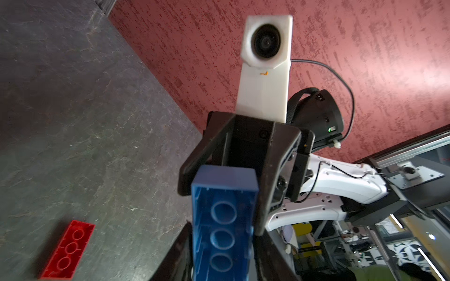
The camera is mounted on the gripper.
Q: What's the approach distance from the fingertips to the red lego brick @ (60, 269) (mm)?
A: 49 millimeters more.
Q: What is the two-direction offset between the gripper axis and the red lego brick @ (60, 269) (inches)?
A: Go 8.4 inches left and 5.8 inches down.
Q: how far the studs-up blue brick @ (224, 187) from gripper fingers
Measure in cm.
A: About 3.8 centimeters.
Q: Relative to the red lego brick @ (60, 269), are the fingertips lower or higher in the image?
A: In the image, the fingertips appear higher than the red lego brick @ (60, 269).
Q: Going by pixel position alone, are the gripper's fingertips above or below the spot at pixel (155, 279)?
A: In the photo, the gripper's fingertips are above the spot at pixel (155, 279).
